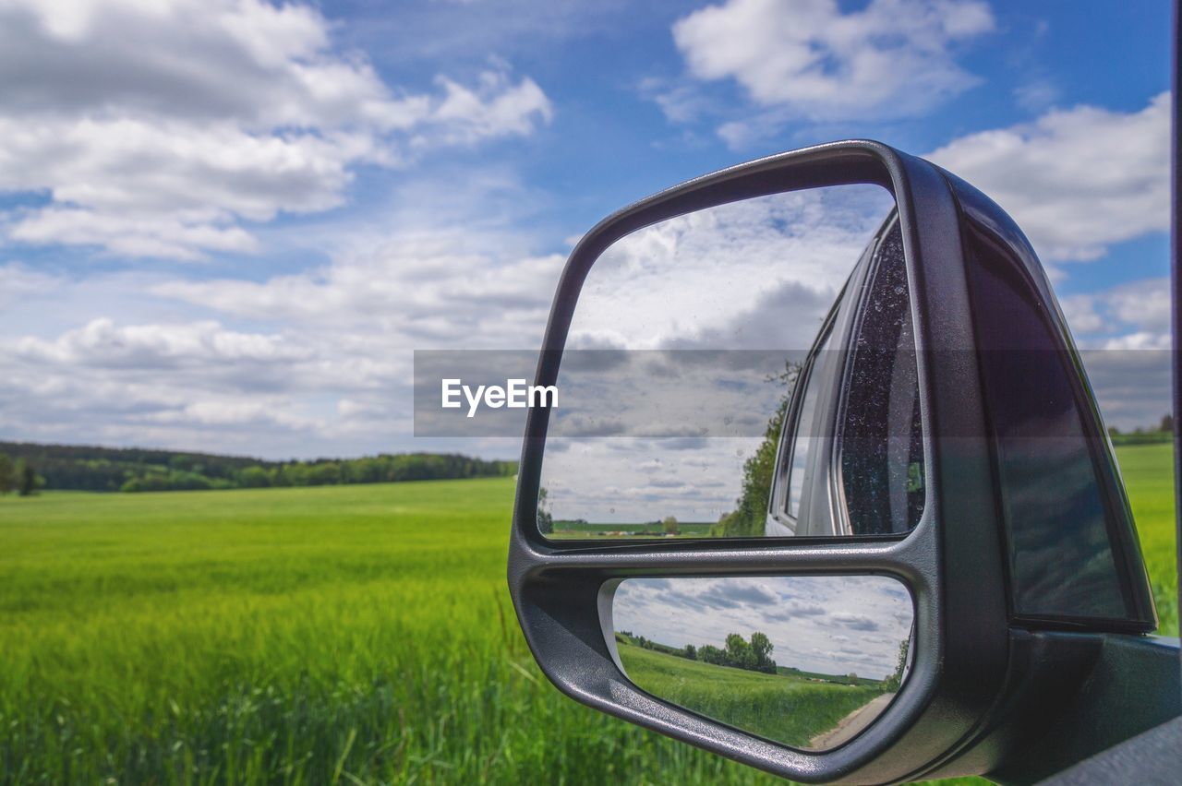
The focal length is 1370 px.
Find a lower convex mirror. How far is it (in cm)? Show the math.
Location: (769, 649)
Edges: (616, 635), (909, 661)
Span in pixels = √((909 − 616)² + (661 − 635)²) = 294 px
Real span ≈ 15.0 cm
Distance = focal length × real span ÷ span in pixels = 1370 × 15.0 ÷ 294 = 69.9 cm
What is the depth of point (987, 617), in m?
0.597
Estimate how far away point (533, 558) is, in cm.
82.6
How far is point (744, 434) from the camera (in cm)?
92.1
